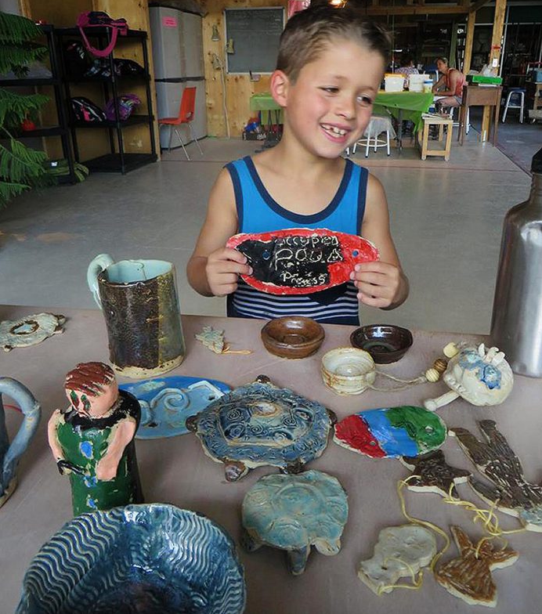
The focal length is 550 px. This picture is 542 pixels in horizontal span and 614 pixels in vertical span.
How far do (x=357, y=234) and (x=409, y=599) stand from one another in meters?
0.94

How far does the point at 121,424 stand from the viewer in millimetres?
536

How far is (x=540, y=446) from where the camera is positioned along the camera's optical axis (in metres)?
0.70

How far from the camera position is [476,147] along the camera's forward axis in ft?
24.1

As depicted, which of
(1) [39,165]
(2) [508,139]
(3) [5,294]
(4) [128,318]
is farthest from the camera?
(2) [508,139]

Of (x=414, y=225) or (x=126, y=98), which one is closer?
(x=414, y=225)

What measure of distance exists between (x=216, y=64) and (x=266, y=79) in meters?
0.83

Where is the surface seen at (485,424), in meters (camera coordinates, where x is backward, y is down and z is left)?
(-0.74, 0.16, -0.29)

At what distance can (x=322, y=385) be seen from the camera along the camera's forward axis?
0.84 metres

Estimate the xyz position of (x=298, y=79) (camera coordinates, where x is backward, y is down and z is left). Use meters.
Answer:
(-1.10, -0.45, -0.06)

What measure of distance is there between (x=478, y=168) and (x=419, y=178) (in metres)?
0.89

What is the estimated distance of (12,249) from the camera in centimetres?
358

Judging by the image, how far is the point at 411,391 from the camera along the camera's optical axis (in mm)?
826

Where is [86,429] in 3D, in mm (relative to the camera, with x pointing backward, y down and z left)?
(-525, 116, 175)

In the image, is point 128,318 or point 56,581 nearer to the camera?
point 56,581

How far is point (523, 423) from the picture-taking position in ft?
2.47

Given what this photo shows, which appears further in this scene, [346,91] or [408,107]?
[408,107]

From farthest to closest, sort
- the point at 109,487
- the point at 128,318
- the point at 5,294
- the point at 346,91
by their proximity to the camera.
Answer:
1. the point at 5,294
2. the point at 346,91
3. the point at 128,318
4. the point at 109,487

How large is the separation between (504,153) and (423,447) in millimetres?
7122

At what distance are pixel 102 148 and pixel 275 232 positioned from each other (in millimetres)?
6250

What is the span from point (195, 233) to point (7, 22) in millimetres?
1678

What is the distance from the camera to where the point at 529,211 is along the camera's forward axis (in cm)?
81

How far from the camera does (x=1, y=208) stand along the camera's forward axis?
4413 millimetres
